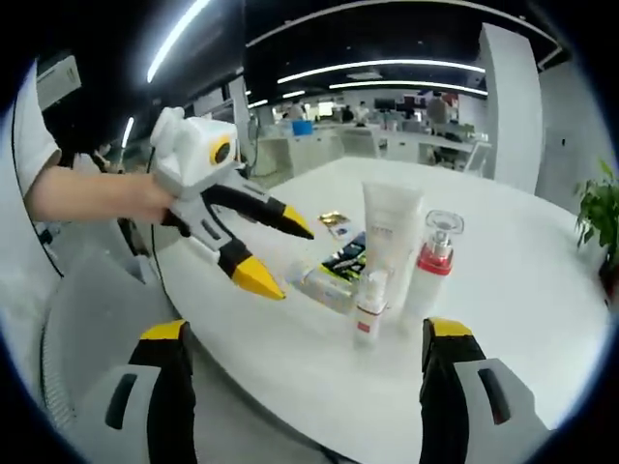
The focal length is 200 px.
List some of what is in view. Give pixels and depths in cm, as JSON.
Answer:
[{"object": "small bottle", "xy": [368, 305], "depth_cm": 18.3}, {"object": "red-collared bottle", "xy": [432, 259], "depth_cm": 16.6}, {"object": "white tube", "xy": [389, 239], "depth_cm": 19.3}]

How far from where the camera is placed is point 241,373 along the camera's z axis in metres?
0.210

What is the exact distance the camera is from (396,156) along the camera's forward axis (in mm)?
2125

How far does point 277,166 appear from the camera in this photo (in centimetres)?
365.8

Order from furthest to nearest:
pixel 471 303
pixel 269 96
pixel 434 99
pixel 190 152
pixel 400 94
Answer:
pixel 269 96
pixel 400 94
pixel 434 99
pixel 471 303
pixel 190 152

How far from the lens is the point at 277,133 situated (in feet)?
10.378

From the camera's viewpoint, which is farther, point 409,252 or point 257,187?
point 257,187

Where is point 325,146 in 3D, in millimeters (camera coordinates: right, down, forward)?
(251, -1139, 2511)

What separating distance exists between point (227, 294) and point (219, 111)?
65.4 centimetres

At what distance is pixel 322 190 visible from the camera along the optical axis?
72.0 cm

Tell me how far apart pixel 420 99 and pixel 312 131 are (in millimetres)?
3048

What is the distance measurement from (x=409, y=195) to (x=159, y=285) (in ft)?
1.625

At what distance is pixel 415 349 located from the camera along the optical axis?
8.14 inches

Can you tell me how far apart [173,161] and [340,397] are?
0.294 meters

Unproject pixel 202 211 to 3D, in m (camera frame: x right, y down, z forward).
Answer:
(-0.098, -0.021, 0.177)

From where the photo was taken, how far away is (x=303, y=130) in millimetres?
2898

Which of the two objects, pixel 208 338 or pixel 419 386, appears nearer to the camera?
pixel 419 386

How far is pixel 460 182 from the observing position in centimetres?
69.9
